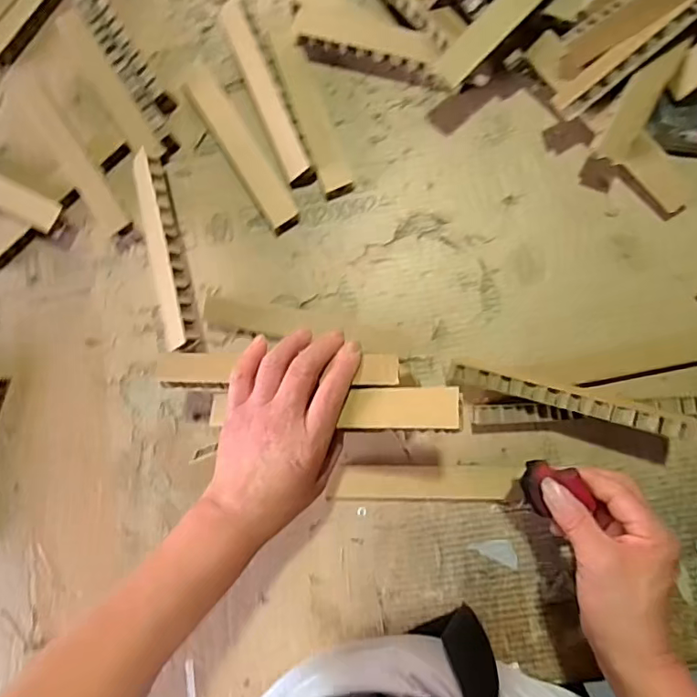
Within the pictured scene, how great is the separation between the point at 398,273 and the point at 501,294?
0.101m

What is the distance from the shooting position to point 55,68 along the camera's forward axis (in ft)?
1.854

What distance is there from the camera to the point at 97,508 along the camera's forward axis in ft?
1.706

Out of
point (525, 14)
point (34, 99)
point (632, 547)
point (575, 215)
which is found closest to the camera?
point (632, 547)

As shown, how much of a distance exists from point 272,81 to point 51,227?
0.264 m

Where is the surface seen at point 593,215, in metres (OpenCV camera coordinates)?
(0.235, -0.128, 0.507)

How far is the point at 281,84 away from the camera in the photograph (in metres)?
0.523

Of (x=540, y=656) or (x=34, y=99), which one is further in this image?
(x=34, y=99)

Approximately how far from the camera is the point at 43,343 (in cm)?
54.3

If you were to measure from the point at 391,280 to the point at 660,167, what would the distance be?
0.894 ft

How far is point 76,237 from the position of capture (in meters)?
0.550

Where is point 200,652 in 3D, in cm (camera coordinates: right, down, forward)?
(-14.0, 28.7, 49.5)

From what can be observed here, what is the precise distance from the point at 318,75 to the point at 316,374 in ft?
1.113

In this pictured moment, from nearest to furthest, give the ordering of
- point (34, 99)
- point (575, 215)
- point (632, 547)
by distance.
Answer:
1. point (632, 547)
2. point (575, 215)
3. point (34, 99)

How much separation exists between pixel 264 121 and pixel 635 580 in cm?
50.6

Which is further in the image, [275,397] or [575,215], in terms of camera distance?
[575,215]

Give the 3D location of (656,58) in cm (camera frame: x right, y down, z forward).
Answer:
(26.4, -24.9, 45.3)

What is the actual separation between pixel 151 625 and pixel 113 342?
30.1cm

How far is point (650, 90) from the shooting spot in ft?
1.495

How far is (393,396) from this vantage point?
378 mm

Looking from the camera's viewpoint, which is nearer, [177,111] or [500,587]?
[500,587]

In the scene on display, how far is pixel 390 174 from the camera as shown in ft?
1.731

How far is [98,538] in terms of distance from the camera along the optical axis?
0.515m
